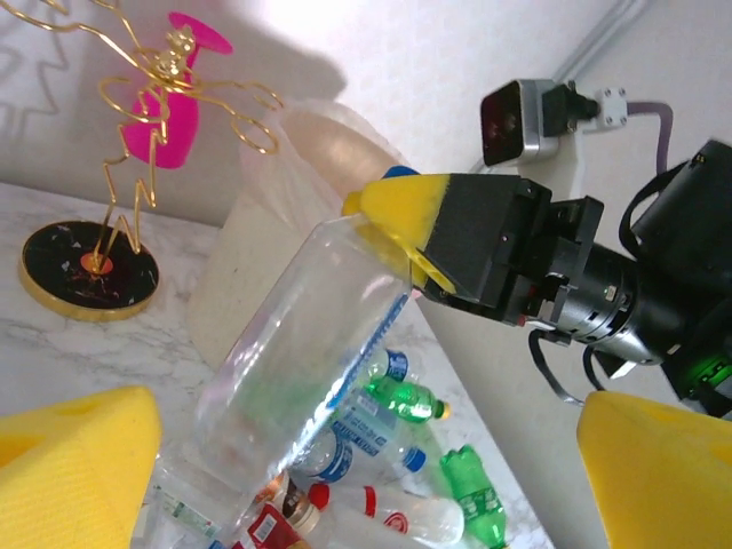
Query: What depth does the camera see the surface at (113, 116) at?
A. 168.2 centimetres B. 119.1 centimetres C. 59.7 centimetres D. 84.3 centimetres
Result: C.
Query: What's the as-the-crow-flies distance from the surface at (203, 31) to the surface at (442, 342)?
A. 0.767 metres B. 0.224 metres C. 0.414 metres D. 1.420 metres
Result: A.
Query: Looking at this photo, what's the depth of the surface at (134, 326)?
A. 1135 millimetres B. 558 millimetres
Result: B.
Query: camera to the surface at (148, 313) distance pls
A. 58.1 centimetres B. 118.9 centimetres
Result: A.
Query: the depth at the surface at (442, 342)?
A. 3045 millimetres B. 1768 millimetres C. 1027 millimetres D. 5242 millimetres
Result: C.
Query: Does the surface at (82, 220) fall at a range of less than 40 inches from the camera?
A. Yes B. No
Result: A.
